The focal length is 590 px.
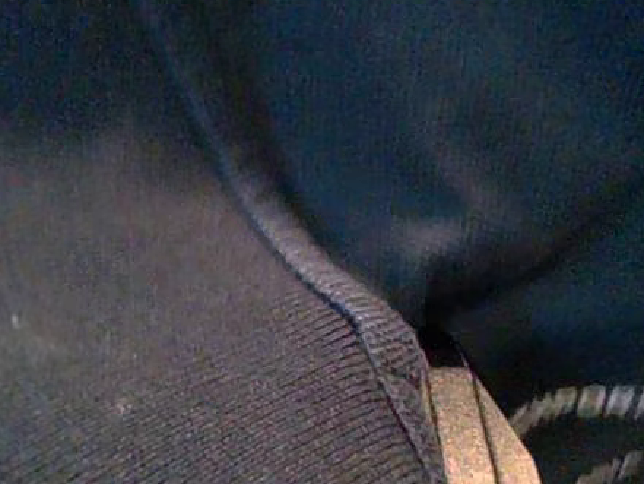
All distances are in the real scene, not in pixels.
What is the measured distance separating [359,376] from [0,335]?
1.56 inches

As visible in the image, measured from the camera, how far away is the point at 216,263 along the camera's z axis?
0.078m

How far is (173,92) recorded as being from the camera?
0.281ft

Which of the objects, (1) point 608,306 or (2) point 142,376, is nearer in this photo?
(2) point 142,376

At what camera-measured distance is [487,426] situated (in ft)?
0.221

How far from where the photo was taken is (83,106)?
82mm

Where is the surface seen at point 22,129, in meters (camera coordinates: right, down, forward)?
(-0.039, -0.014, 0.078)

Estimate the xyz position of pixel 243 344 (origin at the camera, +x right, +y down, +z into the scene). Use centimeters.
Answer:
(-0.9, 1.2, 6.9)

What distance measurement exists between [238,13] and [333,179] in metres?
0.026

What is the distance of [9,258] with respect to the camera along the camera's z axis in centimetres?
7.0

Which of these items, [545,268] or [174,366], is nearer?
[174,366]

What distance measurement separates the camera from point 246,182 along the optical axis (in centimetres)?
8.7

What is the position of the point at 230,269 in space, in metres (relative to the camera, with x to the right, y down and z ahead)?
(-0.012, 0.004, 0.077)

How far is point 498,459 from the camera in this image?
0.213 feet

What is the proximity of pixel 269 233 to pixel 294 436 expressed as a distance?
3.0 centimetres

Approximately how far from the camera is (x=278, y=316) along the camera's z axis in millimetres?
73

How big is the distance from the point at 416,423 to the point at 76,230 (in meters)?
0.048

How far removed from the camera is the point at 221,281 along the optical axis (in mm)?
75

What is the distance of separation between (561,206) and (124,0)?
68mm
